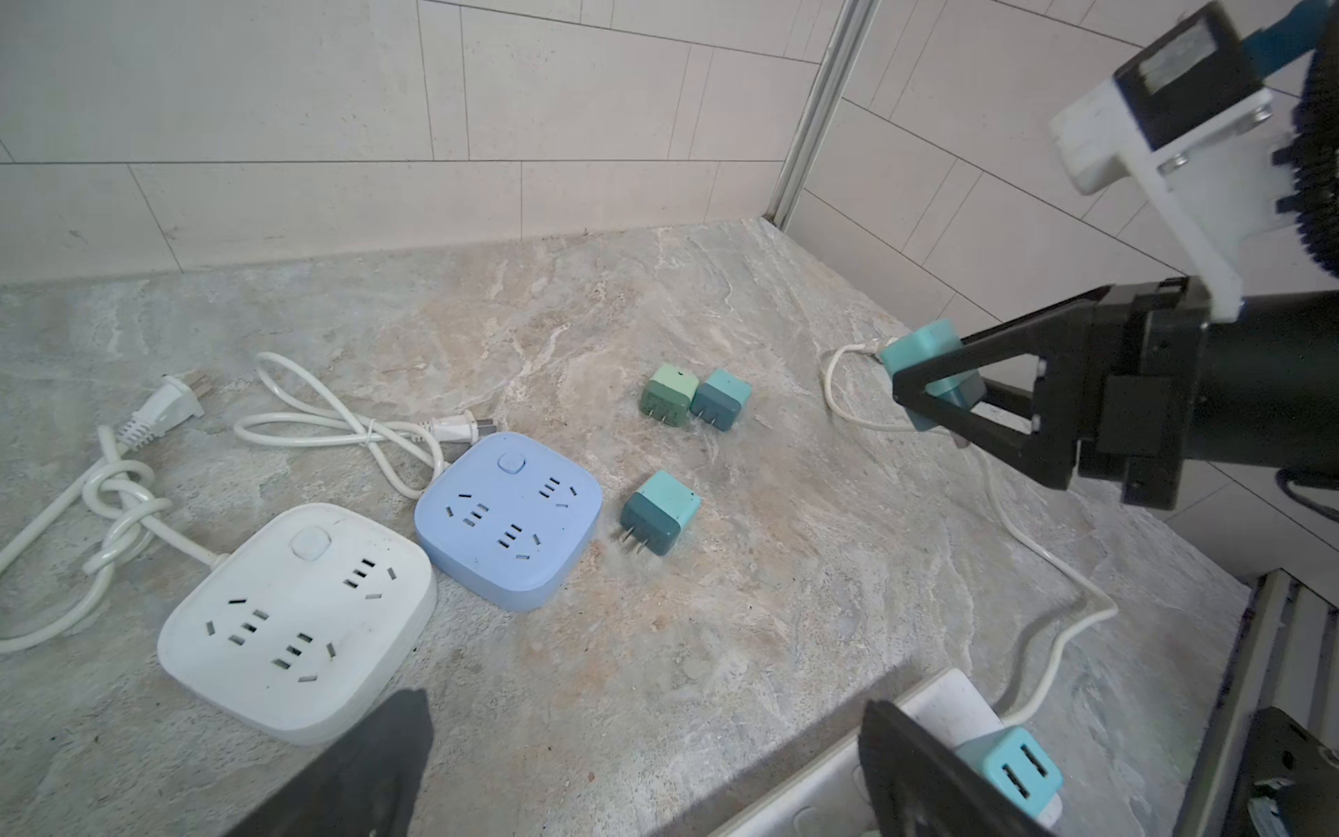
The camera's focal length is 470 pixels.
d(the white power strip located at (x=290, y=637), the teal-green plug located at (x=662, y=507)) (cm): 21
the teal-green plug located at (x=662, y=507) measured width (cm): 4
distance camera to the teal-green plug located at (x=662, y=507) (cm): 33
